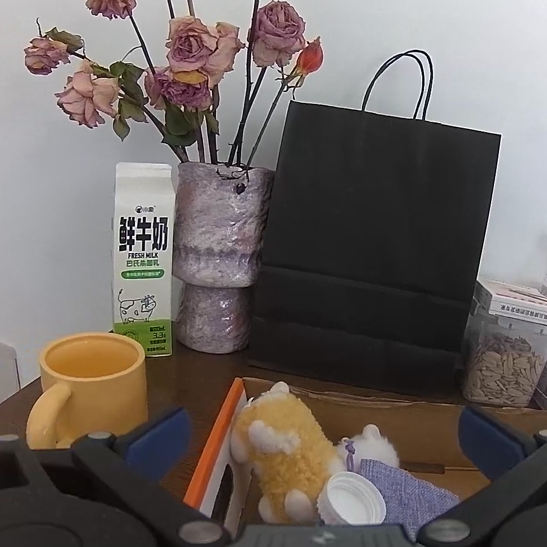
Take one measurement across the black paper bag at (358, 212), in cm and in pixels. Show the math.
Real size ~ 24.9 cm
Edges: (272, 197), (484, 235)
Apparent size = sqrt((484 - 272)**2 + (235 - 197)**2) = 215 px
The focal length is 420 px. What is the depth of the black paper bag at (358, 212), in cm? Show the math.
Depth = focal length * real size / apparent size = 420 * 24.9 / 215 = 48.6 cm
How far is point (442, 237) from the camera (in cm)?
46.5
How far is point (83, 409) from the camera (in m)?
0.28
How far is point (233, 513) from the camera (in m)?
0.26
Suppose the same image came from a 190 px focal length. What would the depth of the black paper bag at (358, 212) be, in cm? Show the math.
Depth = focal length * real size / apparent size = 190 * 24.9 / 215 = 22.0 cm
